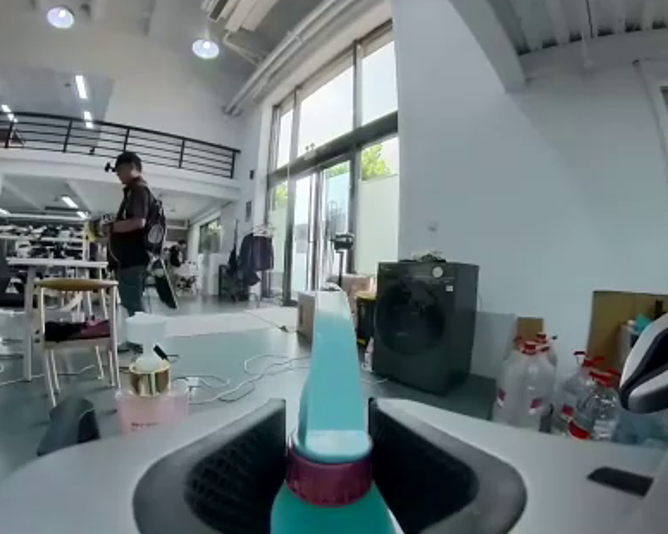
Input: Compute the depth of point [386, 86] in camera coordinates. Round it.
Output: It's roughly 3.30 m from the lens.
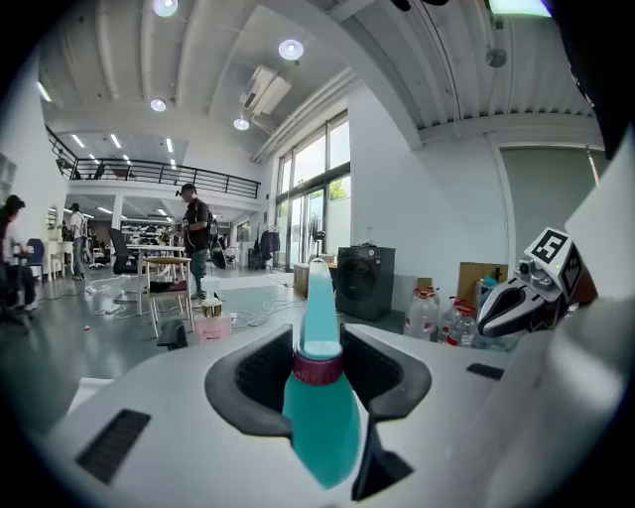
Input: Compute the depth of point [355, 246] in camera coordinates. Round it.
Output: It's roughly 1.89 m from the lens.
